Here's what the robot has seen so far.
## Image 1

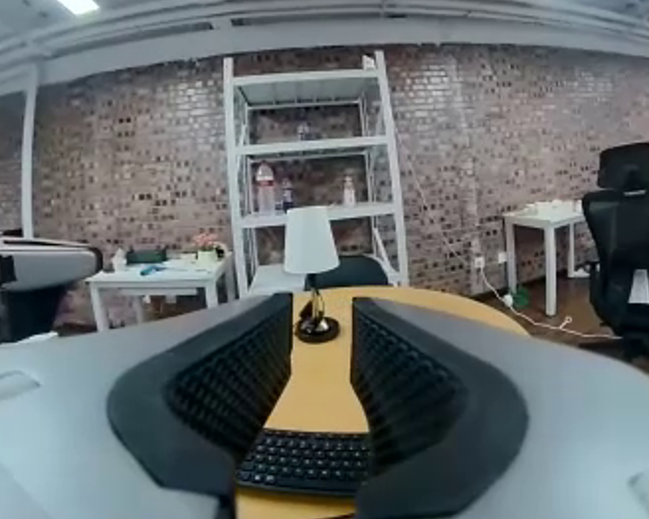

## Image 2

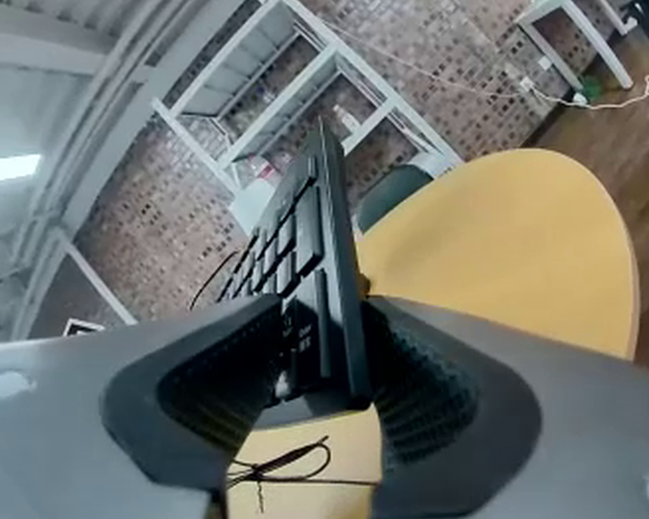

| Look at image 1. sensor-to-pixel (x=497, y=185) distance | 2.38 metres |
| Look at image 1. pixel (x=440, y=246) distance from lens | 2.48 metres |
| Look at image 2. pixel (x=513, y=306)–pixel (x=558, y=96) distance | 2.32 metres |
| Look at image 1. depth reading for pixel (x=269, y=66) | 2.04 metres |
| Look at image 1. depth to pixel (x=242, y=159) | 2.10 metres |
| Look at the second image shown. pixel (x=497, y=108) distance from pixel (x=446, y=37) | 0.65 metres |
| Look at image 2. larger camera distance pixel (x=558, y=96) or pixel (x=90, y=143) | pixel (x=90, y=143) |
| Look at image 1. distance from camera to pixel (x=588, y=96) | 2.22 metres |
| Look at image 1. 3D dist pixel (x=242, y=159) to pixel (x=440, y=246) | 1.77 metres |
